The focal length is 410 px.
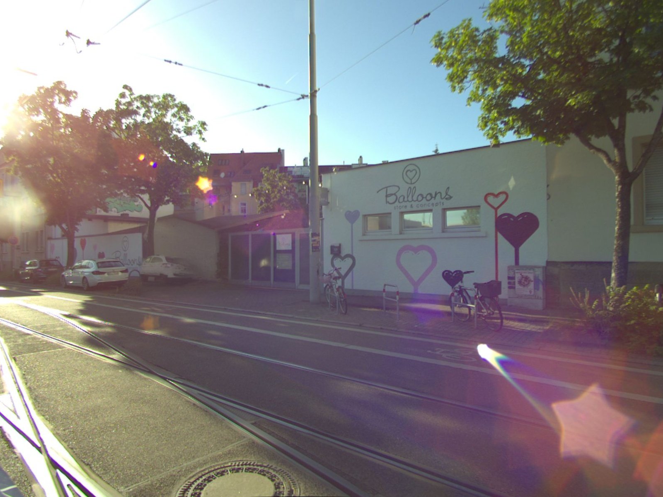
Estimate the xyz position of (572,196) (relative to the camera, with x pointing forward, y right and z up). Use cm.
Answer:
(1030, 572, 122)

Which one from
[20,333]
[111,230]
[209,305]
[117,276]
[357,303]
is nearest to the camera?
[20,333]

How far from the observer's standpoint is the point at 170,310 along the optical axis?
12.0 meters

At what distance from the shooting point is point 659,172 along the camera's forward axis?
9474 millimetres

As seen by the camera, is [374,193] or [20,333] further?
[374,193]

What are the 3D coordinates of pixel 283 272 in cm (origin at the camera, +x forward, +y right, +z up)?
(1634, -192, -94)

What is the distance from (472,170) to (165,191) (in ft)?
37.2

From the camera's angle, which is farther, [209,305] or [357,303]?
[209,305]

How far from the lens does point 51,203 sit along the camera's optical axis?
2255 cm

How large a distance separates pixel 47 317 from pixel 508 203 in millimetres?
12130

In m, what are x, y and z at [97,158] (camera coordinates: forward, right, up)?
(15.56, -9.16, 3.45)

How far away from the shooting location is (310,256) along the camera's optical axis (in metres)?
15.5

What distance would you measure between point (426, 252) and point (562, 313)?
3777 millimetres

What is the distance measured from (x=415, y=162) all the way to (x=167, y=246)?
554 inches

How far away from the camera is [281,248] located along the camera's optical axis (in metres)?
16.4

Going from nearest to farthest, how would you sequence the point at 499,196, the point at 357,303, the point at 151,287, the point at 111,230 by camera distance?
the point at 499,196, the point at 357,303, the point at 151,287, the point at 111,230

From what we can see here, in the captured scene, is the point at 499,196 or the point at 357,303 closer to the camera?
the point at 499,196

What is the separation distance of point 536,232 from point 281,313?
6815 mm

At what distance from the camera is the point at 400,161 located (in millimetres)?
12892

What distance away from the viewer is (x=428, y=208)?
1241 centimetres

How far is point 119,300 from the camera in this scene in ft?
49.3

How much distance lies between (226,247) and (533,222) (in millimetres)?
12257

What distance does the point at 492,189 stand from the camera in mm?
11345
